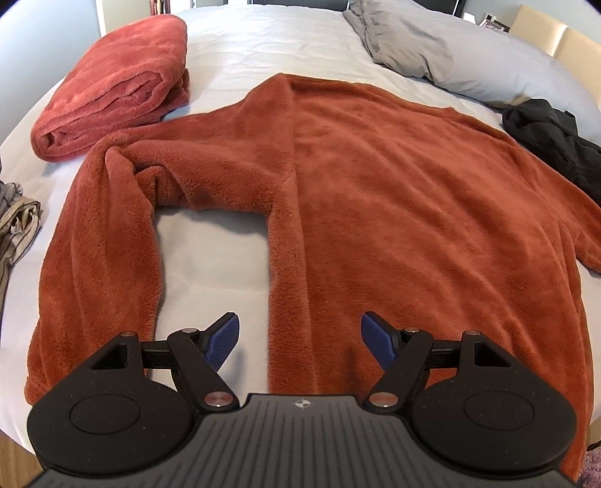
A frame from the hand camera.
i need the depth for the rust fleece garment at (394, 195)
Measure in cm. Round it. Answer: Around 26 centimeters.
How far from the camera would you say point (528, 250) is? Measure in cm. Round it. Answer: Around 23 centimeters.
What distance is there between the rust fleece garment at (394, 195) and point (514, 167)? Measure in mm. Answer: Around 290 millimeters.
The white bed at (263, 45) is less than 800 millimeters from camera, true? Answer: Yes.
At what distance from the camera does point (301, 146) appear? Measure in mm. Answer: Around 285 millimeters.
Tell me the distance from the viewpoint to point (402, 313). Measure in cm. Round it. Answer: Around 20 centimeters.
